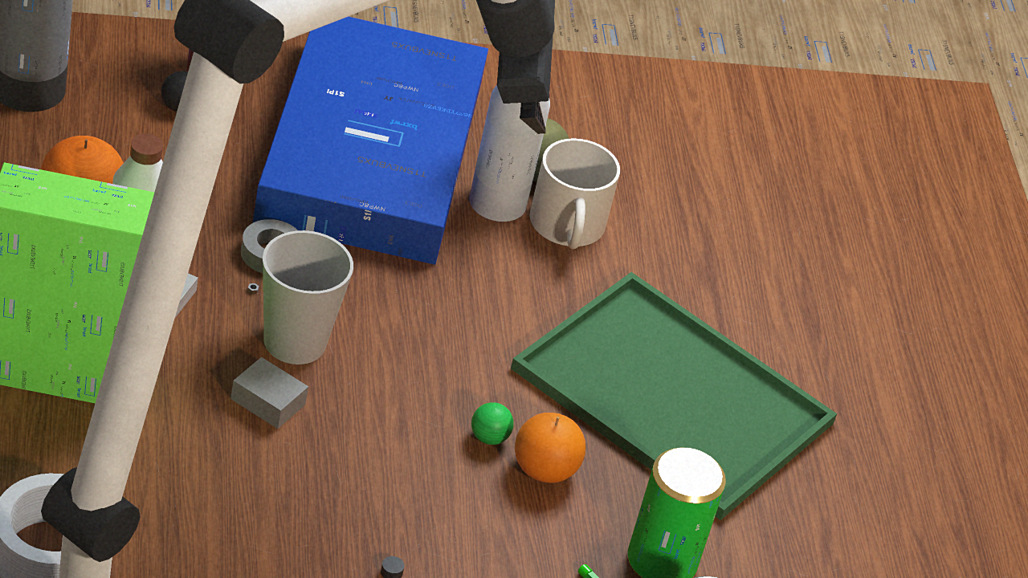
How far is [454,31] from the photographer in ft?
13.304

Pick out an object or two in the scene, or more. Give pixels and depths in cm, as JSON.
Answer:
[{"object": "tray", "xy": [673, 387], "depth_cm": 268.9}, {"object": "ball", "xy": [492, 423], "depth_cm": 256.7}]

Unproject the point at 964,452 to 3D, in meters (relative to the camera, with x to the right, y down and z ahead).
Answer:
(0.440, 0.160, 2.697)

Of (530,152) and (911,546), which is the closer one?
(911,546)

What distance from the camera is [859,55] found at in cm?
418.2

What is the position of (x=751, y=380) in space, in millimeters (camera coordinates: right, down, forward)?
(234, 90, 2714)

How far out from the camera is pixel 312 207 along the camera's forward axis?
8.969ft

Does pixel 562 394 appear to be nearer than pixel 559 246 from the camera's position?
Yes

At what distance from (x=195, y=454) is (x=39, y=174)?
29.7 cm

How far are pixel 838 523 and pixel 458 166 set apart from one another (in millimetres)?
538

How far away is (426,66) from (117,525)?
0.855m

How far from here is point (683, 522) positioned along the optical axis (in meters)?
2.439

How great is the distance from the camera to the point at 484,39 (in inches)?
159.58

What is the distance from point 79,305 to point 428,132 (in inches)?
19.82

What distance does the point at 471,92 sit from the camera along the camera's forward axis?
288.5 cm

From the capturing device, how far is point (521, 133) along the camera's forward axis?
9.008 ft

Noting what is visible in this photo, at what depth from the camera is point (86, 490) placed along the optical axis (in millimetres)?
2177

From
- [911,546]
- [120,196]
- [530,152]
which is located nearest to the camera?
[120,196]
